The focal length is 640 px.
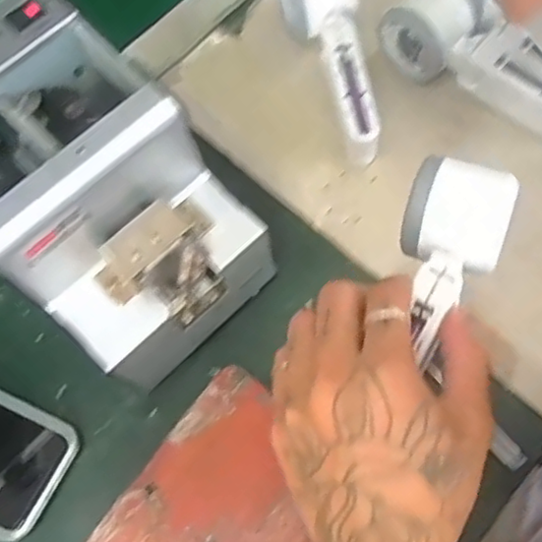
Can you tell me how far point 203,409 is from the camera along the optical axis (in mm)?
390

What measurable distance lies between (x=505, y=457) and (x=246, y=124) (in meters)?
0.31

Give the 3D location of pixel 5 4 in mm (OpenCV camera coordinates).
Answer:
(-141, -143, 379)

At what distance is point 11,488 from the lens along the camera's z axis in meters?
0.42

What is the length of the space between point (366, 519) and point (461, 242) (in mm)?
157

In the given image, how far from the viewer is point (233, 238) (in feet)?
1.28

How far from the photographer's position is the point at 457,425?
26.8 cm

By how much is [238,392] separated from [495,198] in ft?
0.62

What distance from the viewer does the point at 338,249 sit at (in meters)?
0.47

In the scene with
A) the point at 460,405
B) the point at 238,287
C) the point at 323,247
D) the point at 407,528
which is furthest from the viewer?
the point at 323,247

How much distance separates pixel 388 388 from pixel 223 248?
162 mm

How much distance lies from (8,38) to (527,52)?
338mm

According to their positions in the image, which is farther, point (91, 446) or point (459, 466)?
point (91, 446)

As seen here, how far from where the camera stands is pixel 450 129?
0.49m

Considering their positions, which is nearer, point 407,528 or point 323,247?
point 407,528

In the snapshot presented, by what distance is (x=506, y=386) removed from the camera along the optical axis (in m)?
0.41

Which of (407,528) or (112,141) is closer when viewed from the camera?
(407,528)

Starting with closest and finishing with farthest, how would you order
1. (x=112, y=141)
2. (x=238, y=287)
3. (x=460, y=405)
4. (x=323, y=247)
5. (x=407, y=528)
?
(x=407, y=528)
(x=460, y=405)
(x=112, y=141)
(x=238, y=287)
(x=323, y=247)

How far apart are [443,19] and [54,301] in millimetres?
328

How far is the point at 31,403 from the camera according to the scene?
1.448 ft

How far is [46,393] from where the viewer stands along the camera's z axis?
1.466 ft

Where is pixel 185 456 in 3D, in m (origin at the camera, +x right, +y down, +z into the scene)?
(-0.049, 0.110, 0.379)

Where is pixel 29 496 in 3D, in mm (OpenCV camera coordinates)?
(-151, 144, 419)
